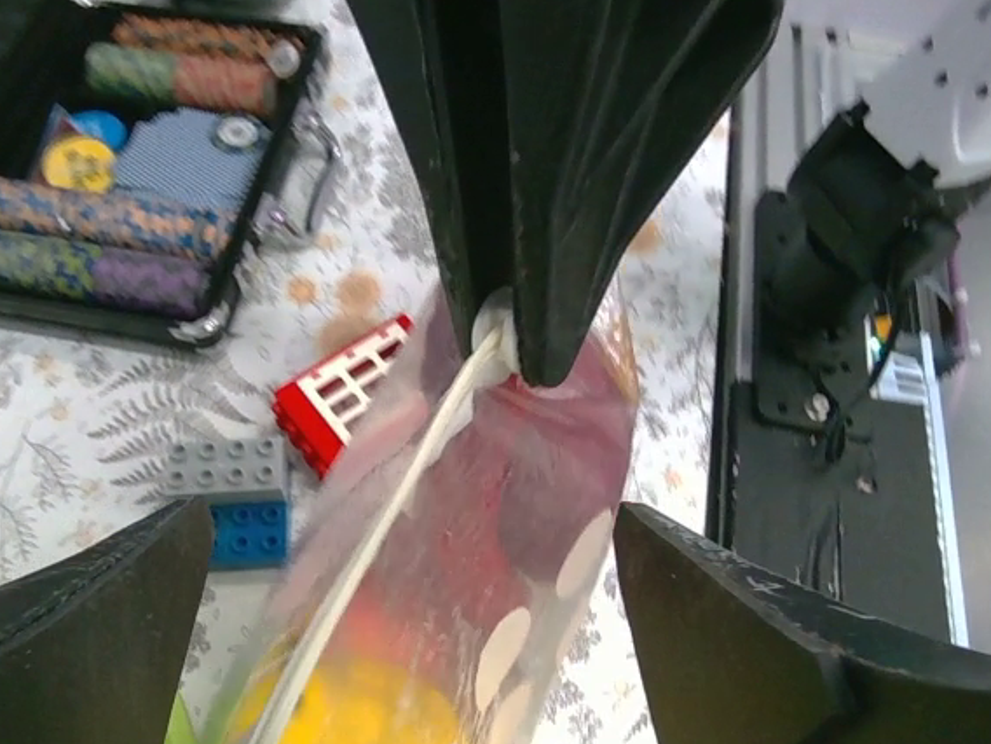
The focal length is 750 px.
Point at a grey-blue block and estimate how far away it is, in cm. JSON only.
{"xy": [224, 470], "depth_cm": 40.7}
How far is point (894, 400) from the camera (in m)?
0.474
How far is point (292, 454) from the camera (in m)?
0.452
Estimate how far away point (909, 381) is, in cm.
48.3
